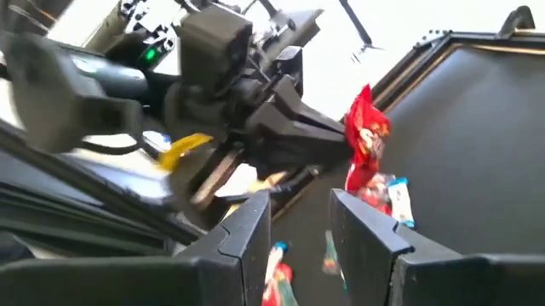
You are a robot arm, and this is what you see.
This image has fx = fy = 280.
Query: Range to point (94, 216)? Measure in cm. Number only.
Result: 247.5
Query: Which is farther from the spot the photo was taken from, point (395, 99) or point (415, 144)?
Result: point (395, 99)
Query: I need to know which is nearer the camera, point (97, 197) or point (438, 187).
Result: point (438, 187)
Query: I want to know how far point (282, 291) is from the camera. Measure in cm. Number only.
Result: 50.4
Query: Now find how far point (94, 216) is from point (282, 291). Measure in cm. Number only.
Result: 259.9
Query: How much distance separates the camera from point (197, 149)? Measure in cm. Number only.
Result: 16.9
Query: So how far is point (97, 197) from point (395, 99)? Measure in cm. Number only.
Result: 65.4
